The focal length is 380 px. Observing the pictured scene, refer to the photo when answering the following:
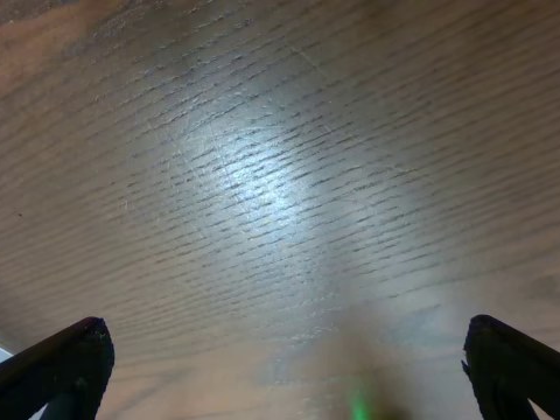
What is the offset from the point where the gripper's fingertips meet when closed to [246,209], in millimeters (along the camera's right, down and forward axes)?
(-14, -35, 68)

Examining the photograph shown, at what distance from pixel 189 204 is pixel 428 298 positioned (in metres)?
0.132

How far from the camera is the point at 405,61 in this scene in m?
0.125

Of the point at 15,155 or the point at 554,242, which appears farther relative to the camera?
the point at 554,242

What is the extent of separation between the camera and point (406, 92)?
13.2 cm

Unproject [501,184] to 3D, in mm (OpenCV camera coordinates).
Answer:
(91, -10, 154)

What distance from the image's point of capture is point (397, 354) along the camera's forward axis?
231 millimetres

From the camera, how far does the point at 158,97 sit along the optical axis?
0.437 ft

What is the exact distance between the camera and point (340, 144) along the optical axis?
0.472 feet

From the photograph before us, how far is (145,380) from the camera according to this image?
0.253 meters

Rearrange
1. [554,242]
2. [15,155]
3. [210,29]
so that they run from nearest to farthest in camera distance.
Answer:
[210,29] < [15,155] < [554,242]

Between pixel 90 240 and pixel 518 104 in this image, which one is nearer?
pixel 518 104

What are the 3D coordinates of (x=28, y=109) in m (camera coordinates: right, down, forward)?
(-0.091, -0.037, 0.136)

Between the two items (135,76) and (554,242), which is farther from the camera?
(554,242)

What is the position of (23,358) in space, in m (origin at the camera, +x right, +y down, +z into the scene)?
(-0.050, 0.029, 0.074)

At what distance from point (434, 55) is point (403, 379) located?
0.686 feet

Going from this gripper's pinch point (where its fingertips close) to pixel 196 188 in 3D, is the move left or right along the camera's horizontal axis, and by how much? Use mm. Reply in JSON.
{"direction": "left", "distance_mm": 35}

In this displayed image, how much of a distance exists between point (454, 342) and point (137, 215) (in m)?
0.192

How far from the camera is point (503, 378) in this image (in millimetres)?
78

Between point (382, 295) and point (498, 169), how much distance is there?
84mm

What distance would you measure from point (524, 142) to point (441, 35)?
0.184 feet

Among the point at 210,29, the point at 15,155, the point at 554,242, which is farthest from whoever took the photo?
the point at 554,242

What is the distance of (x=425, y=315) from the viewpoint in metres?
0.208

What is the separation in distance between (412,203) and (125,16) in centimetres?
12.7

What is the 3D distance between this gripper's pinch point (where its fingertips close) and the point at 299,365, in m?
0.159

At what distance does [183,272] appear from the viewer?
7.40 inches

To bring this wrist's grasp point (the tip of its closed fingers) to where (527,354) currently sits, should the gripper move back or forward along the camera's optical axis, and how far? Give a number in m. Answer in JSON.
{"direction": "back", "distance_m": 0.022}
